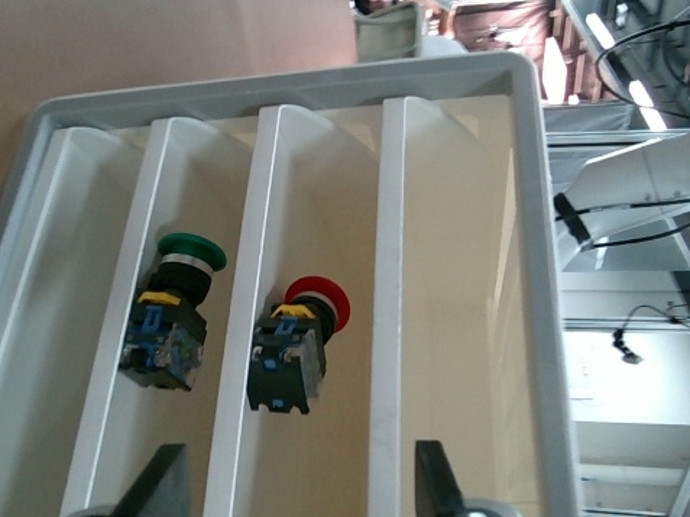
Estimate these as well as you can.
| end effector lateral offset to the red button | Left by 0.01 metres |
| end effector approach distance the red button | 0.09 metres |
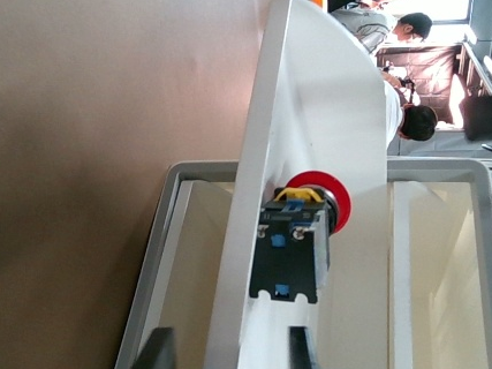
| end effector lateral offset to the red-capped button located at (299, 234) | Right by 0.03 metres |
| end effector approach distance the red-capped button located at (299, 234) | 0.03 metres |
